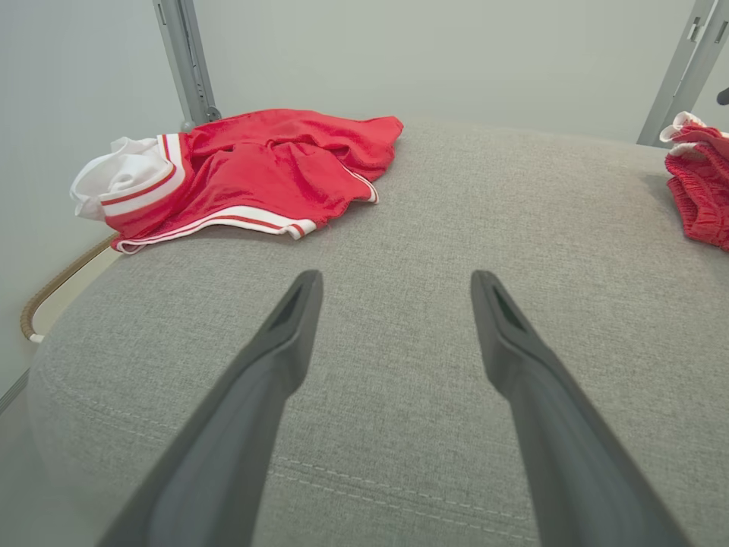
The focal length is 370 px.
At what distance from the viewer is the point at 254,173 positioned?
30.3 cm

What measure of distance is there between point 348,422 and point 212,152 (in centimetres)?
29.6

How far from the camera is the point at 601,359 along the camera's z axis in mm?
210

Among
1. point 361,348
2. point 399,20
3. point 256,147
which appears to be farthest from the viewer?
point 399,20

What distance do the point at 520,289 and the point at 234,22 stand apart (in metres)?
0.857

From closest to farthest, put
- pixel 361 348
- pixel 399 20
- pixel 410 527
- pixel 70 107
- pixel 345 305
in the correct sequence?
pixel 410 527, pixel 361 348, pixel 345 305, pixel 70 107, pixel 399 20

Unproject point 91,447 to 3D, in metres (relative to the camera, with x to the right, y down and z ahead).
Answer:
(-0.161, 0.103, 0.225)

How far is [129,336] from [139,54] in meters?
0.647

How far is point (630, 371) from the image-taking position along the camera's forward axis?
0.671 feet

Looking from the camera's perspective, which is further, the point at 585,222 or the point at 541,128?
the point at 541,128

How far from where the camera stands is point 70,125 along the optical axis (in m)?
0.549

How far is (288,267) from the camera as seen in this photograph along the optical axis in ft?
0.884

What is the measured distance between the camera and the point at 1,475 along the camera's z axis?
1.475 ft

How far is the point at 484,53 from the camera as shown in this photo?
2.279 ft

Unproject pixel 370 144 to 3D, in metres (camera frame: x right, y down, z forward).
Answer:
(0.006, -0.122, 0.348)

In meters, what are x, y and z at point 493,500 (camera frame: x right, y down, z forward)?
(0.064, 0.111, 0.180)

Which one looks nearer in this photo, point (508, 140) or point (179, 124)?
point (508, 140)

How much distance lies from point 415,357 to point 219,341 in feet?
0.393

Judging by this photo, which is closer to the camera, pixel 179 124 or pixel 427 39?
pixel 427 39

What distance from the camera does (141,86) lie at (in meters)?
0.670

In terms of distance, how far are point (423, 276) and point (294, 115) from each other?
24.0 centimetres

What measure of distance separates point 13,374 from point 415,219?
1.911 ft

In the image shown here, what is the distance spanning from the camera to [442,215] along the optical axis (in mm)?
307
